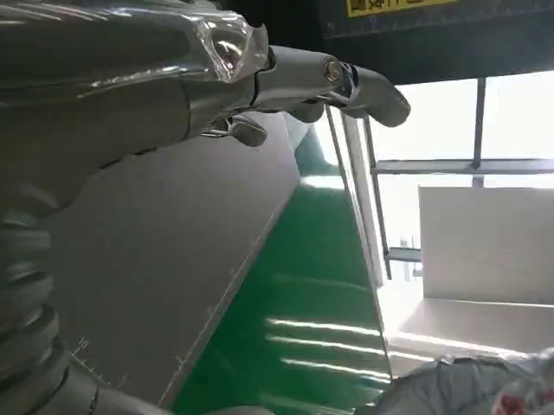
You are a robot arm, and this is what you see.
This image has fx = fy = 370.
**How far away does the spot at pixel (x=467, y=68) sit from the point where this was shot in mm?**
305

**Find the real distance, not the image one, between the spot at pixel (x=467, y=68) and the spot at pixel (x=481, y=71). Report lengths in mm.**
12

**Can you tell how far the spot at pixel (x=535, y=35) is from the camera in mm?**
270

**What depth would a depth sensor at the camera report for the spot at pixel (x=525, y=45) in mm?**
277

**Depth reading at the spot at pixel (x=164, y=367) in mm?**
308

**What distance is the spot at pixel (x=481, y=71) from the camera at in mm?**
302

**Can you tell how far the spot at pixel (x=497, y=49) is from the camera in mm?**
287

